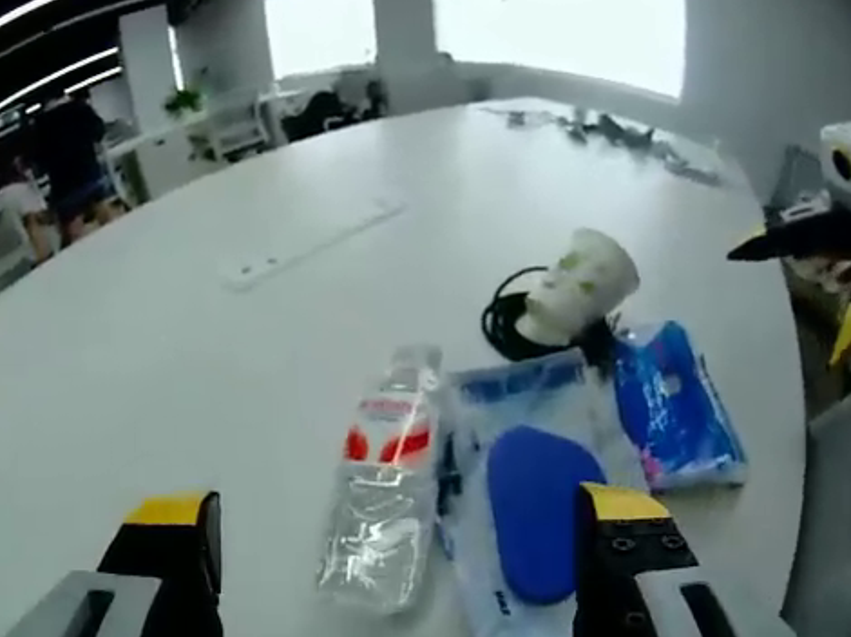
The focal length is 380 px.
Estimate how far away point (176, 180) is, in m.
2.508
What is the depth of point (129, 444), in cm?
25.7
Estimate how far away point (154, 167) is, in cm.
234.2
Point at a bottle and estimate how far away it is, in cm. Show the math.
Location: (384, 475)
Edges: (338, 466), (436, 486)
Size in pixels = √((436 - 338)² + (486 - 466)²) = 100 px
True size ≈ 4.9 cm
Distance = focal length × true size / size in pixels = 380 × 4.9 / 100 = 18.6 cm
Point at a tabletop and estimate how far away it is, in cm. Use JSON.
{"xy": [185, 339], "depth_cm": 35.3}
